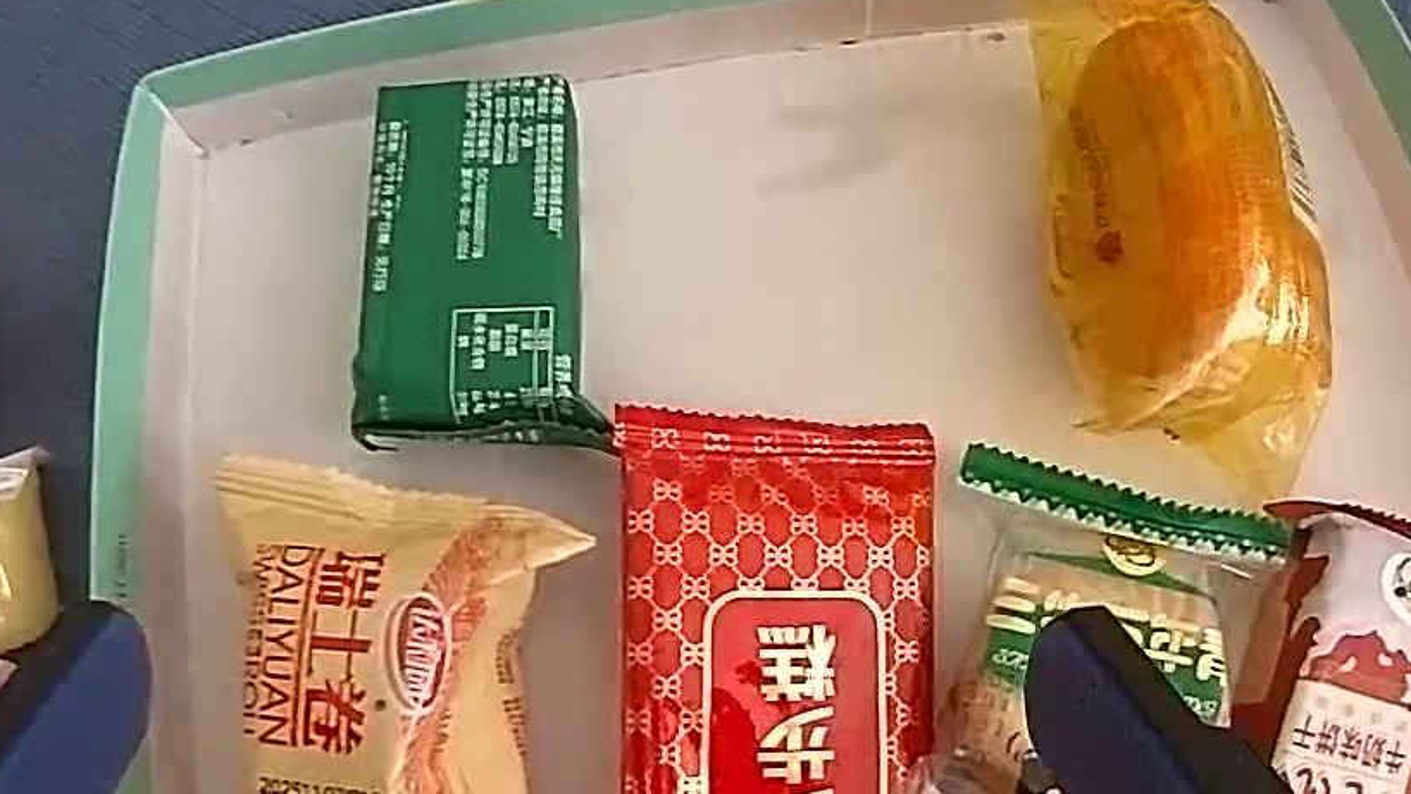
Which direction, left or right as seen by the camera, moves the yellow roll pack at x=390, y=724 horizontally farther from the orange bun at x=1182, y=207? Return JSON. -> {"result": "left"}
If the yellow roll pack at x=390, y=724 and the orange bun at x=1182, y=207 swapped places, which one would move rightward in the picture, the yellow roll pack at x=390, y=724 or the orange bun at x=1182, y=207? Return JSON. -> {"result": "the yellow roll pack"}
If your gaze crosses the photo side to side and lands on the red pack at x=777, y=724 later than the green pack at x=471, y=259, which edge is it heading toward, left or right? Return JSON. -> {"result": "right"}
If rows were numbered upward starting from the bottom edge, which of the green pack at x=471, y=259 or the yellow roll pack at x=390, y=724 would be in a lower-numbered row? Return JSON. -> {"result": "the yellow roll pack"}
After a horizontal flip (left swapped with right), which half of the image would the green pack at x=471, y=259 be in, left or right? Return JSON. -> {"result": "right"}
